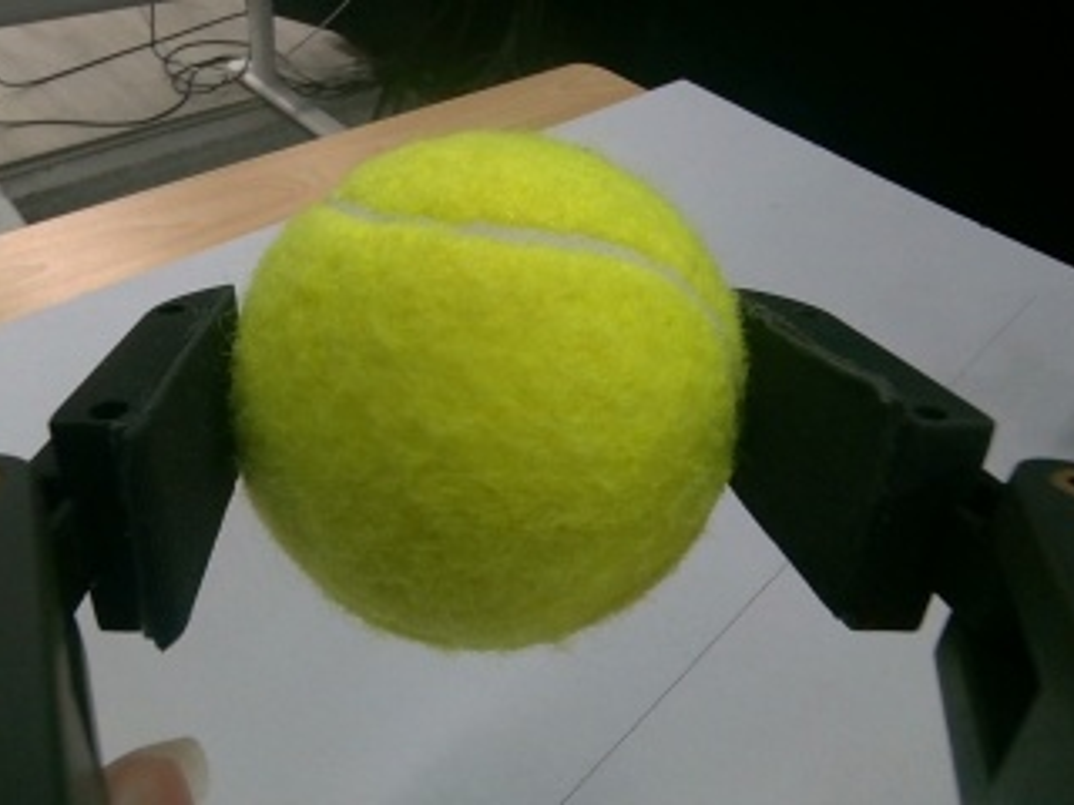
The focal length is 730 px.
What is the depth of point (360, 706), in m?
0.227
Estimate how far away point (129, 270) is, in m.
0.401
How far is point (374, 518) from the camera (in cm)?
8.8
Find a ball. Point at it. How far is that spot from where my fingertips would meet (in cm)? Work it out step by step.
Where the fingertips would meet: at (464, 370), depth ≈ 10.8 cm
Ball: at (488, 390), depth ≈ 8.1 cm
Ahead = object depth - fingertip depth = 8.1 - 10.8 = -2.7 cm
Right of the fingertips ≈ 0.1 cm
Down from the fingertips ≈ 0.3 cm
Distance = sqrt(ahead^2 + right^2 + down^2) = sqrt((-2.7)^2 + 0.1^2 + 0.3^2) = 2.7 cm
